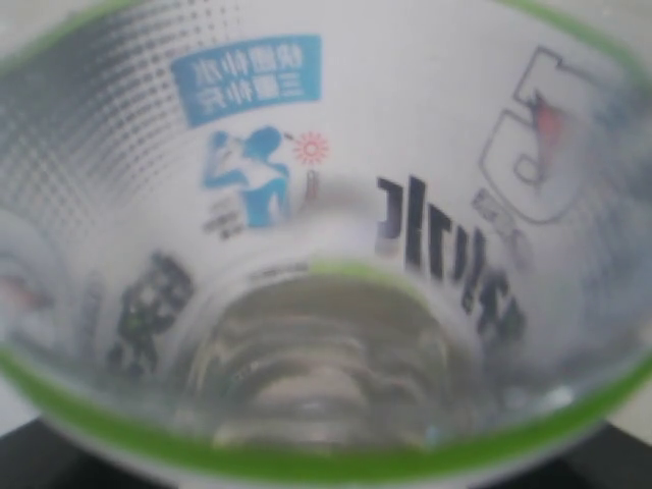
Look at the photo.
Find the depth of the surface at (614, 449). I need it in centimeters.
6.9 centimeters
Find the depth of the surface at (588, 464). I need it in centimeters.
6.4 centimeters
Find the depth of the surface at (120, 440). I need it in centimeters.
7.2 centimeters
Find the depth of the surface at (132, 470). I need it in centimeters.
7.5 centimeters
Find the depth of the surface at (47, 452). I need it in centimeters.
6.5 centimeters
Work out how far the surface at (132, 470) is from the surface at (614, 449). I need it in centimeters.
6.8 centimeters
